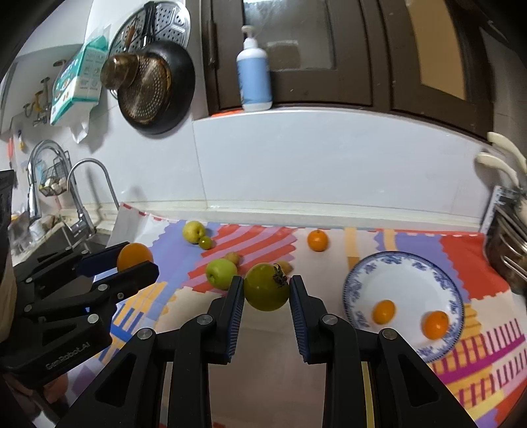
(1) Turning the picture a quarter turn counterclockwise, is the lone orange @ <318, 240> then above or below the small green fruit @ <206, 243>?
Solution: above
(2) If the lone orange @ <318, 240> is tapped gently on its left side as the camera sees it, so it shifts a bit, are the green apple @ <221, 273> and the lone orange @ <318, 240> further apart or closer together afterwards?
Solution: further apart
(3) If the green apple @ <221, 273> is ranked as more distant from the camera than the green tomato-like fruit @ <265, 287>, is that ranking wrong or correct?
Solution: correct
